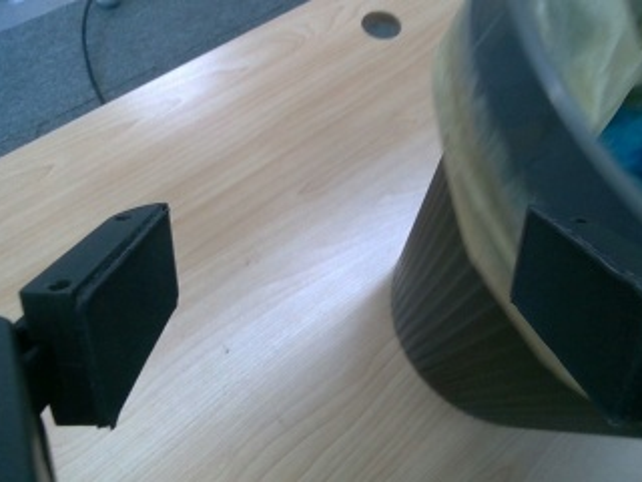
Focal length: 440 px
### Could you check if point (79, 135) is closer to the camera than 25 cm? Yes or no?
No

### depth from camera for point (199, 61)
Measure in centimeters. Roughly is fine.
49 cm

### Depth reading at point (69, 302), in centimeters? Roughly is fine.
7 cm

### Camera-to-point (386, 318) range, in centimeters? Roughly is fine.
38 cm

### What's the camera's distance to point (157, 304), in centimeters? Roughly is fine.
9 cm

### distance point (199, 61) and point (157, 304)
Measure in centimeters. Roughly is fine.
46 cm

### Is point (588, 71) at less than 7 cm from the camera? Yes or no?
No

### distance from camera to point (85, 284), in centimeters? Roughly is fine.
7 cm

